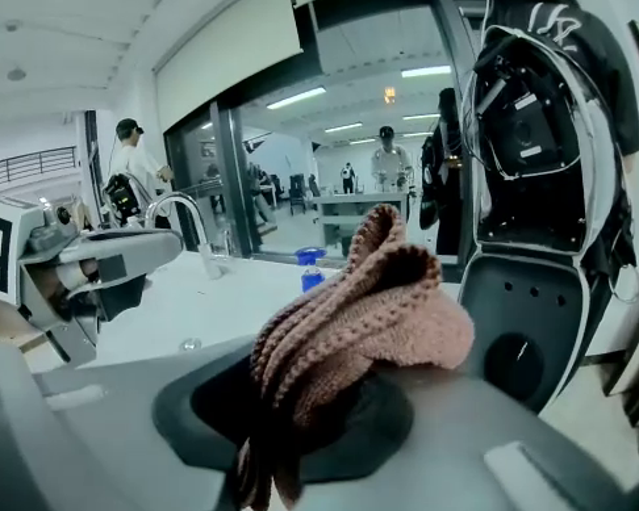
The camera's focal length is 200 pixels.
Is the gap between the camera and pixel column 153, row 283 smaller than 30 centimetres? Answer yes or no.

no

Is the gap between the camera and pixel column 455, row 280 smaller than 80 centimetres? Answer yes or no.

no

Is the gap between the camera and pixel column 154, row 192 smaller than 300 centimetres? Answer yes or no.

yes

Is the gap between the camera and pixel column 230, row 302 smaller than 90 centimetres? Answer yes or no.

yes

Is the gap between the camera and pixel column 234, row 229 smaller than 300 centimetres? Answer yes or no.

yes

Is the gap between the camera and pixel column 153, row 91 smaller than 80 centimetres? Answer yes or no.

no

